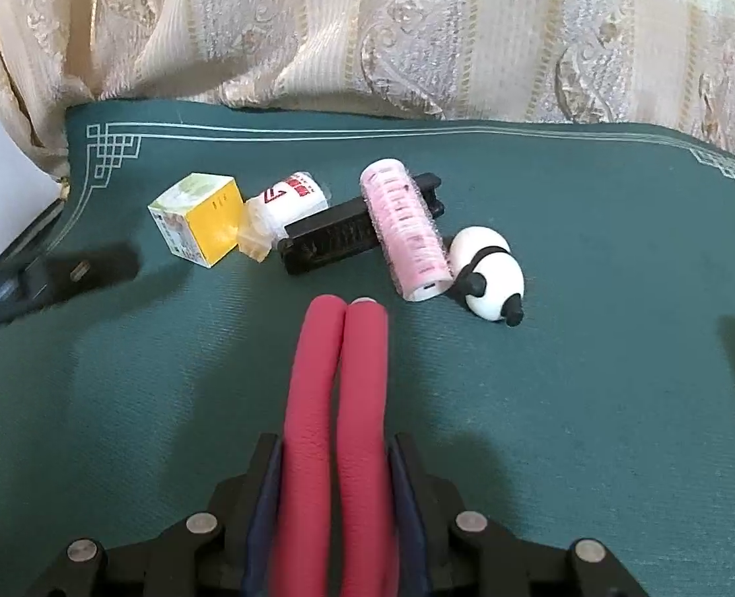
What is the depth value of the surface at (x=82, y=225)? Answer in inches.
Close to 15 inches.
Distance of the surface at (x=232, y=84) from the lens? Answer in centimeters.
It's roughly 38 centimeters from the lens.
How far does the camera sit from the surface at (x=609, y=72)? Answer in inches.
About 11 inches from the camera.
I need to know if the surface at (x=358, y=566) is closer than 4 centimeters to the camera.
Nope.
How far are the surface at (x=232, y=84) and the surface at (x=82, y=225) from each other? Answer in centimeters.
About 23 centimeters, straight-line.
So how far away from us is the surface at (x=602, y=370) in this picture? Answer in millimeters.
It's about 150 millimeters away.
